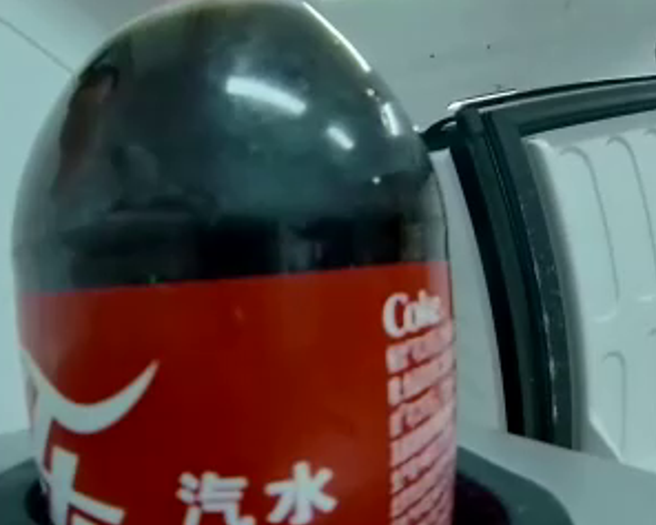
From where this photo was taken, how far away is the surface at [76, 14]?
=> roughly 41.4 inches
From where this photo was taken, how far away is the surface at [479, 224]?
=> roughly 11.2 inches
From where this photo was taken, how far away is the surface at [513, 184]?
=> roughly 9.4 inches
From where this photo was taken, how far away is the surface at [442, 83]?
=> roughly 192.9 inches
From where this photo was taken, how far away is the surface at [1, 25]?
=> roughly 23.4 inches
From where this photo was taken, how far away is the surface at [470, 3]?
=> roughly 132.7 inches
